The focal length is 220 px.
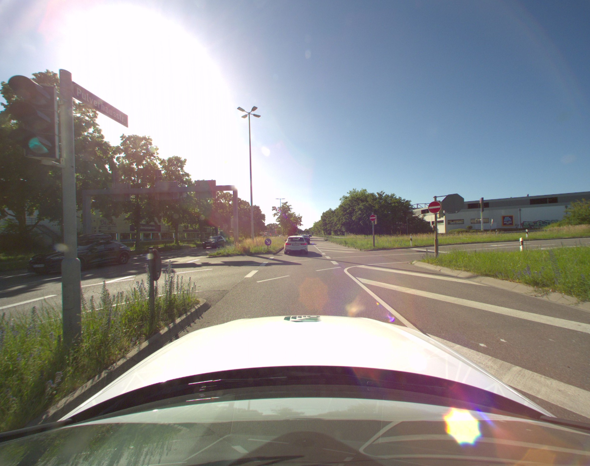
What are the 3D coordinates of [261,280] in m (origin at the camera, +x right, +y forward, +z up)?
(-1.27, 7.36, -1.59)

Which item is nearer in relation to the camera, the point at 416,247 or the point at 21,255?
the point at 416,247

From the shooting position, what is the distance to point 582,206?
3619 cm

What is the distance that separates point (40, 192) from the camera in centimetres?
2106

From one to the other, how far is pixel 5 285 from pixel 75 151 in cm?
1049

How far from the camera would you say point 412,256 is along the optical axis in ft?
46.1

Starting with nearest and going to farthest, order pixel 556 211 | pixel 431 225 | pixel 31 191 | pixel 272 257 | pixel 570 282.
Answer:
1. pixel 570 282
2. pixel 272 257
3. pixel 31 191
4. pixel 556 211
5. pixel 431 225

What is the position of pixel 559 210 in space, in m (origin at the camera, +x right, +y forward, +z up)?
(54.66, 46.36, 4.33)

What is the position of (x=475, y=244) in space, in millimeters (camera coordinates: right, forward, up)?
(16246, 20378, -1133)

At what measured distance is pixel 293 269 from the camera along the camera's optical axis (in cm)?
970

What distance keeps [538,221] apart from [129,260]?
7165 cm

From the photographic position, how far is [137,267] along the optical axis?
12025 mm

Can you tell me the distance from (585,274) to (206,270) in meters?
11.6

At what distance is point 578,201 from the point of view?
37208 millimetres

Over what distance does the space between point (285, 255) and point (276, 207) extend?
48814mm

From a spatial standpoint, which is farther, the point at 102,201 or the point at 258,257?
the point at 102,201

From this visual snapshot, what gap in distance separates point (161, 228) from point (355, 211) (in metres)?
52.2

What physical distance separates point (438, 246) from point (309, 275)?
1674cm

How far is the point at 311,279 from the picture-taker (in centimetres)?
735

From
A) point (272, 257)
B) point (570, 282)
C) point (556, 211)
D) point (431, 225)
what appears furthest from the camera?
point (431, 225)

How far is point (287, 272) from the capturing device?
28.8ft

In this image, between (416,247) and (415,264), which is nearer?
(415,264)

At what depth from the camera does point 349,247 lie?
80.3 ft
